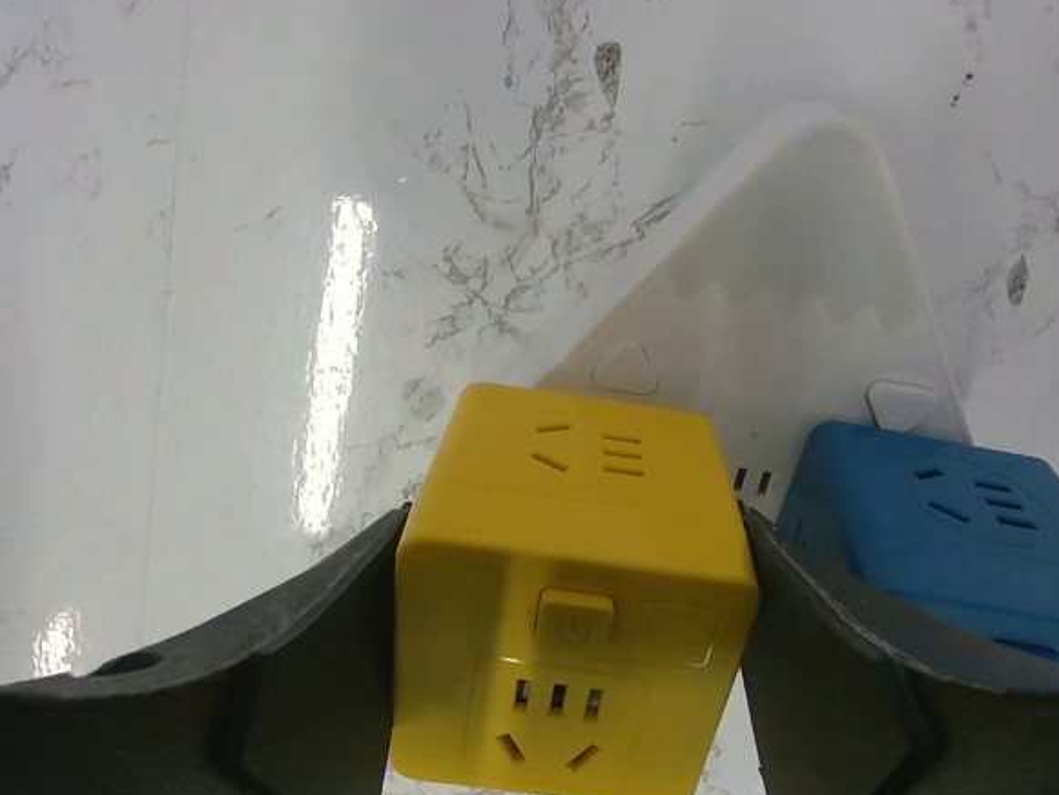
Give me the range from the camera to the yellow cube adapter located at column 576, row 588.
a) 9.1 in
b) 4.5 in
b) 4.5 in
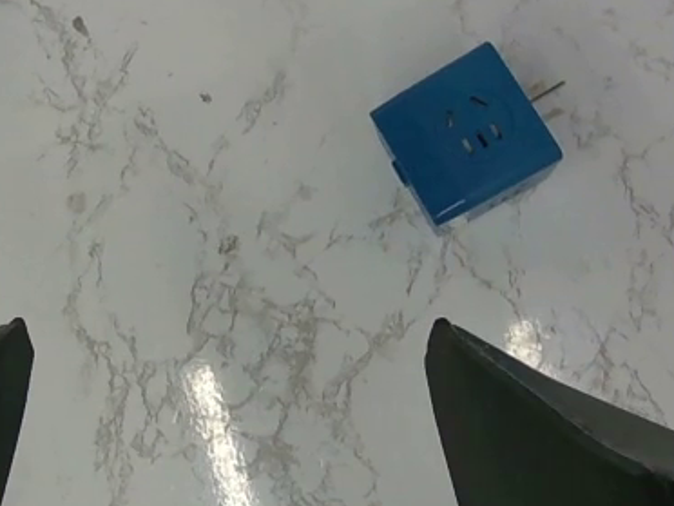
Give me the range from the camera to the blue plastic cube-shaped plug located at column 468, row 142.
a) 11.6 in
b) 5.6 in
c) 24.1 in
a) 11.6 in
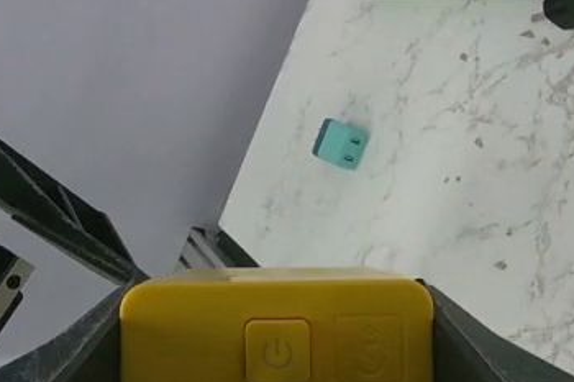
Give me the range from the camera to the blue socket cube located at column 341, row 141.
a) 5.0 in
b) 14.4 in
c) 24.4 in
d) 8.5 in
c) 24.4 in
